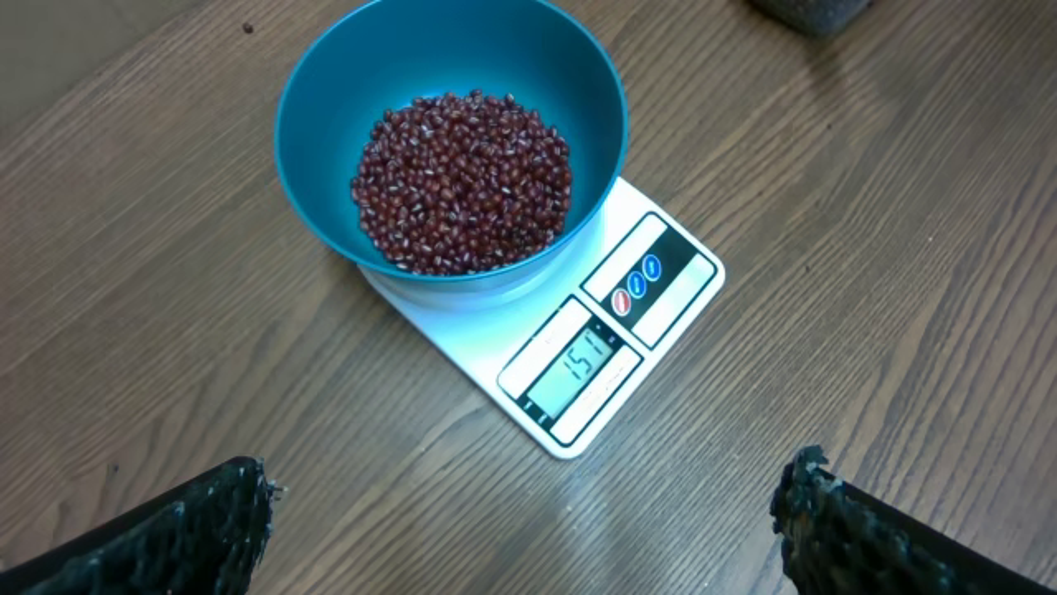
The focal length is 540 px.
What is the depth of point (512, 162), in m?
0.299
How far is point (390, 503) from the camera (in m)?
0.296
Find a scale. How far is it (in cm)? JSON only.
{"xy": [559, 337], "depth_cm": 30.4}
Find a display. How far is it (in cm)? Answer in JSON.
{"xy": [573, 369], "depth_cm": 30.1}
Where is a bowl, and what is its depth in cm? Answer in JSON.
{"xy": [413, 48], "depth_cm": 30.2}
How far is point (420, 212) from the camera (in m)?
0.288
